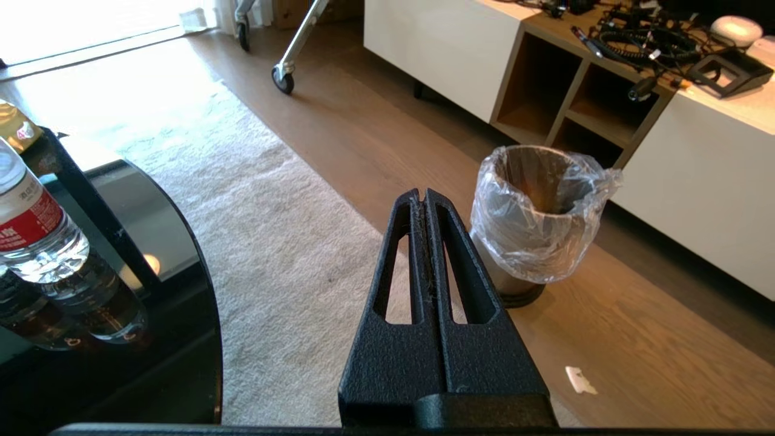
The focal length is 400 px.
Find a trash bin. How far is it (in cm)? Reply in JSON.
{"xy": [545, 186], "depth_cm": 82.9}
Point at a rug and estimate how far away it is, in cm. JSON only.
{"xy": [289, 243], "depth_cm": 100.2}
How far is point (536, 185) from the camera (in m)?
0.837
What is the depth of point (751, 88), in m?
0.774
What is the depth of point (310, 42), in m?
1.689
